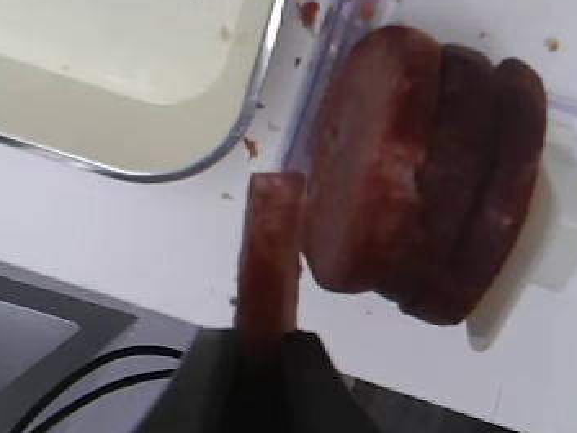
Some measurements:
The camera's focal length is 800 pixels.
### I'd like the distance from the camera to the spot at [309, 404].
9.5 cm

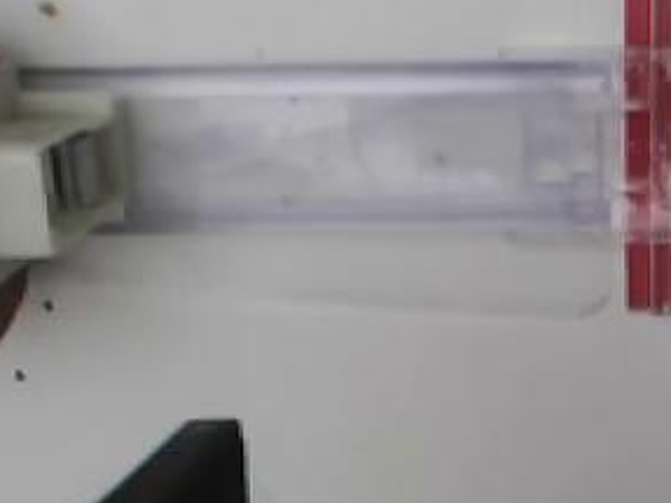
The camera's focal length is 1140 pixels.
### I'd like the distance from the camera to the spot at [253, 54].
23.2 cm

